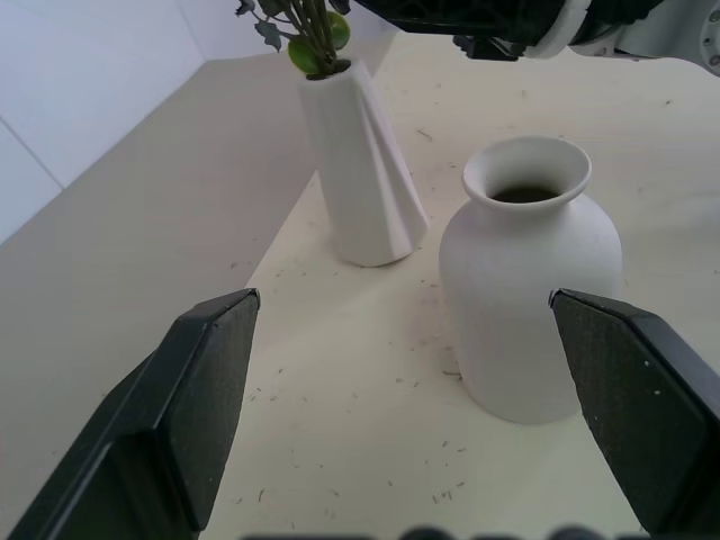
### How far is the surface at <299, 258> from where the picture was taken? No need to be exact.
38 cm from the camera.

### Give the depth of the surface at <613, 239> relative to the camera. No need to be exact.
Its depth is about 18 cm.

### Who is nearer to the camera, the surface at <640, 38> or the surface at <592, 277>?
The surface at <592, 277> is closest.

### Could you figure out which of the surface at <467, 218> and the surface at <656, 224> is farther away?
I think the surface at <656, 224>.

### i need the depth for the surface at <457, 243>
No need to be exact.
Somewhere near 19 cm.

